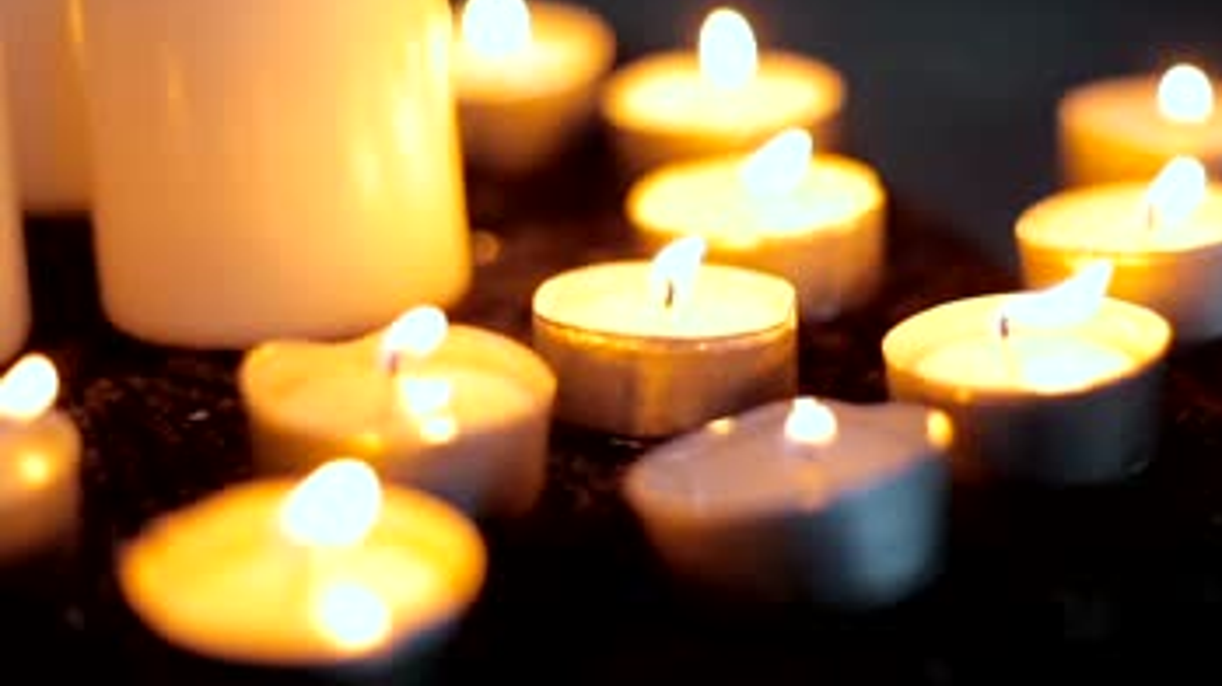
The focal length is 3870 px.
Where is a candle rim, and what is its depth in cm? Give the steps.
Position in the image: (264, 502)
Edge pixels: (117, 575), (488, 565)
Size in the image = √((488 − 117)² + (575 − 565)²) = 371 px
Physical size ≈ 4.1 cm
Depth = focal length × physical size / size in the image = 3870 × 4.1 / 371 = 42.8 cm
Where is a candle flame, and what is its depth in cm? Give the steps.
Position in the image: (1059, 302)
Edge pixels: (996, 327), (1111, 278)
Size in the image = √((1111 − 996)² + (327 − 278)²) = 125 px
Physical size ≈ 1.6 cm
Depth = focal length × physical size / size in the image = 3870 × 1.6 / 125 = 49.5 cm
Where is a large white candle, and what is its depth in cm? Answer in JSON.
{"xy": [267, 96], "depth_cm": 50.5}
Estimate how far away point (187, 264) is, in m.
0.512
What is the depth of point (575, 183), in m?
0.590
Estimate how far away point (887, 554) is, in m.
0.435
